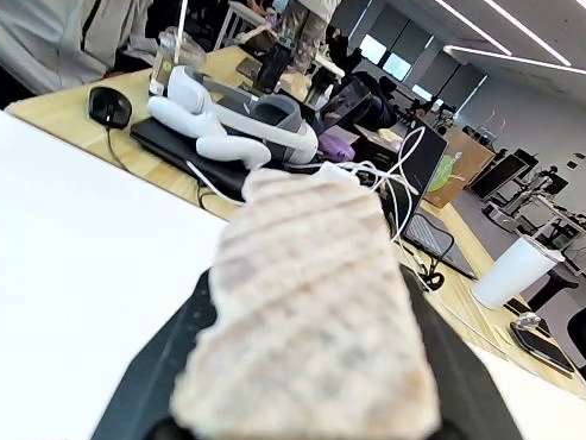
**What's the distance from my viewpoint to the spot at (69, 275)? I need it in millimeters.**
Depth: 315 millimeters.

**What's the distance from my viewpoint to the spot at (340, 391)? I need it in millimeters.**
Depth: 57 millimeters.

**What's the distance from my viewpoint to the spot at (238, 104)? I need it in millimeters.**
Depth: 794 millimeters.

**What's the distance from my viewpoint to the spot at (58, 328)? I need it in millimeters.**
Depth: 274 millimeters.

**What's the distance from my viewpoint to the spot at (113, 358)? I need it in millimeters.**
Depth: 276 millimeters.

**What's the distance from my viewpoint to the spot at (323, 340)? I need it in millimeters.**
Depth: 64 millimeters.

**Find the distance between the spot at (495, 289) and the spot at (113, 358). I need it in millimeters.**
Approximately 789 millimeters.

